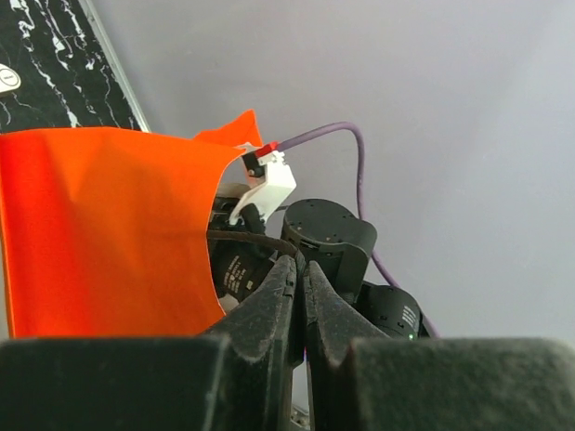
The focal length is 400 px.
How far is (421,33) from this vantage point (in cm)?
48.9

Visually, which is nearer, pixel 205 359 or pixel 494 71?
pixel 205 359

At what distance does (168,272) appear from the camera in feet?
0.830

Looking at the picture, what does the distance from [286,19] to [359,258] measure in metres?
0.404

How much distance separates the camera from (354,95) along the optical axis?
1.808ft

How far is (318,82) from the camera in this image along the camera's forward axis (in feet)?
1.855

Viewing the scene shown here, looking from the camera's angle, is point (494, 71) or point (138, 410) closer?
point (138, 410)

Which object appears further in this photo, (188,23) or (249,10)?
(188,23)

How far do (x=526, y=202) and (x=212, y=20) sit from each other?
0.512 m

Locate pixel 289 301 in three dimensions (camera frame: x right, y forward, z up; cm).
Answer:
(0.1, 9.9, -2.1)

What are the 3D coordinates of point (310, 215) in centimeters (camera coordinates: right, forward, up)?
(1.8, 30.2, 0.0)

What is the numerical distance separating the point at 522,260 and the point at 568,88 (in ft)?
0.775

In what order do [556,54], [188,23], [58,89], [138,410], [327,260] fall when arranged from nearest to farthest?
[138,410] → [327,260] → [556,54] → [58,89] → [188,23]

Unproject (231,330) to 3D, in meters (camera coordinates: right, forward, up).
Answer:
(-0.011, 0.080, -0.023)

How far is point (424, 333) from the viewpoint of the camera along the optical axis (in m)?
0.343

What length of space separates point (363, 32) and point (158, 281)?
1.392ft

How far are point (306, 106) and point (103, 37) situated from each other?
1.144 ft

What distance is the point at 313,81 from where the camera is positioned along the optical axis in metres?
0.568

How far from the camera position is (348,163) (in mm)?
595

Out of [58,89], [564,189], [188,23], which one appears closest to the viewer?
[564,189]

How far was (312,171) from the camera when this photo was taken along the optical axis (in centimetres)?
62.5

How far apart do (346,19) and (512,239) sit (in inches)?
14.76

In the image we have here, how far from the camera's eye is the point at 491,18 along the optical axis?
0.451 m
